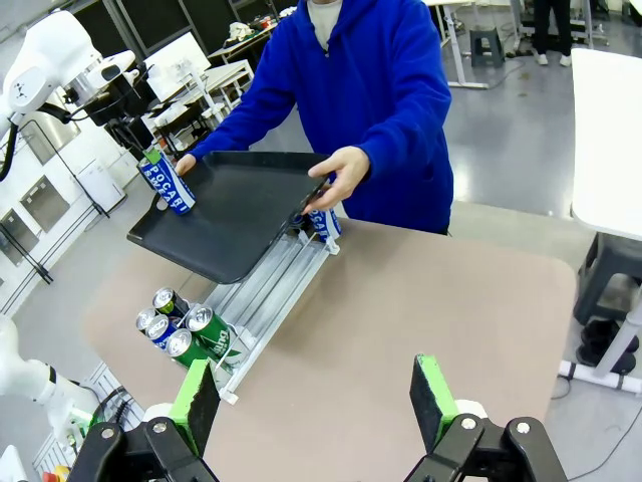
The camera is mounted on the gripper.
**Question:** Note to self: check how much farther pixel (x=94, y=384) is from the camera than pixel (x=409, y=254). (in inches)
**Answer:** 9.4 inches

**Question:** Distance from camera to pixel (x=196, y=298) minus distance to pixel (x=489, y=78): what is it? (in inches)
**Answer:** -85.7 inches

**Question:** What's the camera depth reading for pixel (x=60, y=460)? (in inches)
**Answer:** 30.1 inches

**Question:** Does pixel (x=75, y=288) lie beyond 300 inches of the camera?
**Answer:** no

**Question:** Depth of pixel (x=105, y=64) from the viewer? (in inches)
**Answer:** 17.9 inches

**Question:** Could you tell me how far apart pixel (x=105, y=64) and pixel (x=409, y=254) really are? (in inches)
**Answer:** 25.3 inches

